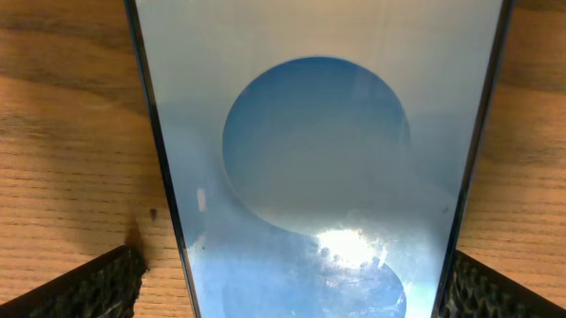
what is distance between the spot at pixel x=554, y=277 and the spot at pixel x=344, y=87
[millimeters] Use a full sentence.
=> The real-world distance between the spot at pixel x=554, y=277 and the spot at pixel x=344, y=87 is approximately 97 mm.
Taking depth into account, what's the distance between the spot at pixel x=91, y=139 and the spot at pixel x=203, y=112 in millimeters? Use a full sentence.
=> The Euclidean distance from the spot at pixel x=91, y=139 to the spot at pixel x=203, y=112 measures 32 mm.
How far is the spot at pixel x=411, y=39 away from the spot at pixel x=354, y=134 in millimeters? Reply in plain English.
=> Straight-line distance, the spot at pixel x=411, y=39 to the spot at pixel x=354, y=134: 25 mm.
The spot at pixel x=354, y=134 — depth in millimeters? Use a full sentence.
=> The distance from the camera to the spot at pixel x=354, y=134 is 75 mm.
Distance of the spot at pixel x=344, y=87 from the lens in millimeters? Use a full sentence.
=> From the viewpoint of this photo, the spot at pixel x=344, y=87 is 71 mm away.
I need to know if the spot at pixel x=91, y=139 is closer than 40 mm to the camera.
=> No.
